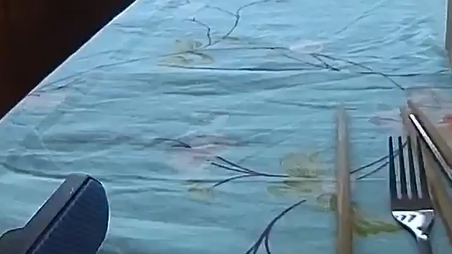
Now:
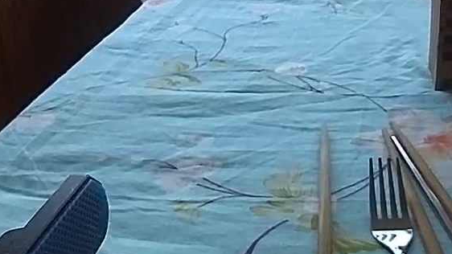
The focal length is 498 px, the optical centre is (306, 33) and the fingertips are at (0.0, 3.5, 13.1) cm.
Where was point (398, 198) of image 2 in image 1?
[418, 178]
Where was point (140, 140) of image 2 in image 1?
[153, 118]
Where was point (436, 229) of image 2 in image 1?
out of view
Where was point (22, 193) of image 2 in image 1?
[31, 173]
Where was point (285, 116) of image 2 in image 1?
[301, 94]
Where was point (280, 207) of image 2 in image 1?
[297, 187]
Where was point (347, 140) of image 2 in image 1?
[365, 118]
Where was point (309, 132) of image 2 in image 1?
[326, 110]
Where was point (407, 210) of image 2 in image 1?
[428, 190]
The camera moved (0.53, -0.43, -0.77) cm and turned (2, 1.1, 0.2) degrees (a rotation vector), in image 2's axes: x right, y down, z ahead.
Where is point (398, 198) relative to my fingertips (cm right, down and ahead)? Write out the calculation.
Same point in image 1: (418, 178)
Lens distortion: significant, but it mostly cancels in the depth
Corrected for the turn = (418, 178) rotated by (-2, -1.1, -0.2) degrees = (410, 196)
Parallax in x = 410 - 398 = 12 px
Pixels from centre = 410 - 306 = 104 px
Depth = (focal length * move right - pixels from centre * move ahead) / parallax = (498 * 0.53 - 104 * (-0.77)) / 12 = (263.94 - (-80.08)) / 12 = 344.02 / 12 = 28.7 cm
Right of the camera ≈ 5.6 cm
Down from the camera ≈ 10.0 cm
Offset = (right, down, depth) - fingertips = (5.6, 10.0, 28.7) - (0.0, 3.5, 13.1) = (5.6, 6.5, 15.6) cm
Between the fingers? no
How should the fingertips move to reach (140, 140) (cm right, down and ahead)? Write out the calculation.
Same point in image 1: (153, 118)
Lens distortion: too large to triangulate
Depth ≈ 33.3 cm
Right of the camera ≈ -11.8 cm
Down from the camera ≈ 7.6 cm
Offset = (right, down, depth) - fingertips = (-11.8, 7.6, 33.3) - (0.0, 3.5, 13.1) = (-11.8, 4.1, 20.2) cm
Between the fingers? no
